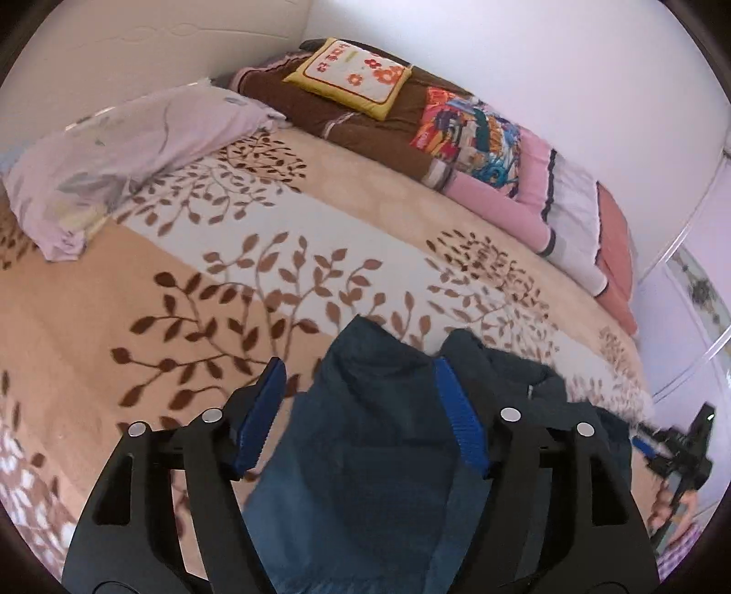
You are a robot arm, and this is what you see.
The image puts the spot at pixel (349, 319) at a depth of 33 cm.
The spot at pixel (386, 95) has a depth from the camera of 73 cm.
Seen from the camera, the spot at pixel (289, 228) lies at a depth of 40 cm.
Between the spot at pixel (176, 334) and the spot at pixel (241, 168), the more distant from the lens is the spot at pixel (241, 168).
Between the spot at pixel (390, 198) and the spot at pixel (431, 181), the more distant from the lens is the spot at pixel (431, 181).
